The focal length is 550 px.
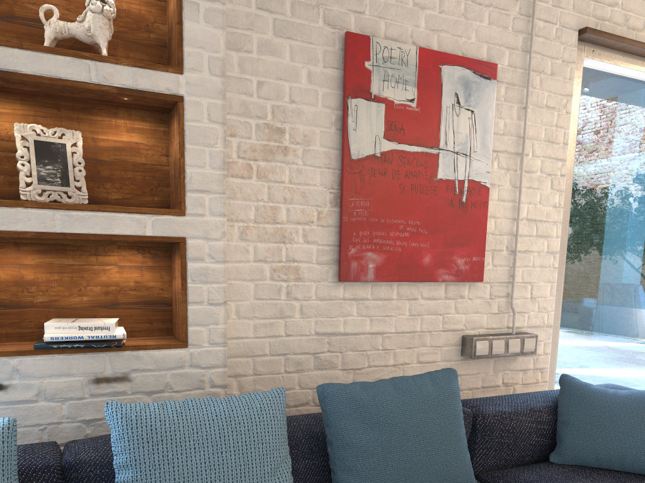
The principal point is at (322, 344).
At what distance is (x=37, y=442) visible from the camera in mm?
1716

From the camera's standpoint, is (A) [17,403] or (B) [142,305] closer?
(A) [17,403]

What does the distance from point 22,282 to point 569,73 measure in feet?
8.37

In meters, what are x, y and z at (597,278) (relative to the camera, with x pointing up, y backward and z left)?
(0.36, -3.05, -1.53)

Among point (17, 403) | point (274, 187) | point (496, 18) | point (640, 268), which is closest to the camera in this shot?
point (17, 403)

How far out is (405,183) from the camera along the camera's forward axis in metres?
2.29

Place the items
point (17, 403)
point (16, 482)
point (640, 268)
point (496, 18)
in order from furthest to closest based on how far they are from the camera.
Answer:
point (640, 268) → point (496, 18) → point (17, 403) → point (16, 482)

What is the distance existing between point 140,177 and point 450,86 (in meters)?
1.35

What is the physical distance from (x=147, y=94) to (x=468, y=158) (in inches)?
54.4

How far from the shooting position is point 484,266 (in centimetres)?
258

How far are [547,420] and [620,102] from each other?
6.09ft

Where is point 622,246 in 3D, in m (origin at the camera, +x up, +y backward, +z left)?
(0.55, -3.09, -1.69)

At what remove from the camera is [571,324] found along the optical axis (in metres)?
3.01

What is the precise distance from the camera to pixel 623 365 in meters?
3.25

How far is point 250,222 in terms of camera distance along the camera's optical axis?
81.7 inches

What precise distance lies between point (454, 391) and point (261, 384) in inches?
29.8

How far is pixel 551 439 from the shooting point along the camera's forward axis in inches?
89.0

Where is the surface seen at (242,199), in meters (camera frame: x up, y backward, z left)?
(0.54, -2.05, 0.30)

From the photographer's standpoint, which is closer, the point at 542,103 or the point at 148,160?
the point at 148,160

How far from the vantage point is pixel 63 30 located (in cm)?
164

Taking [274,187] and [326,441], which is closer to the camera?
[326,441]

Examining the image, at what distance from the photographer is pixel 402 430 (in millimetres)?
1771

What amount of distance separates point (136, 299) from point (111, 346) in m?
0.27
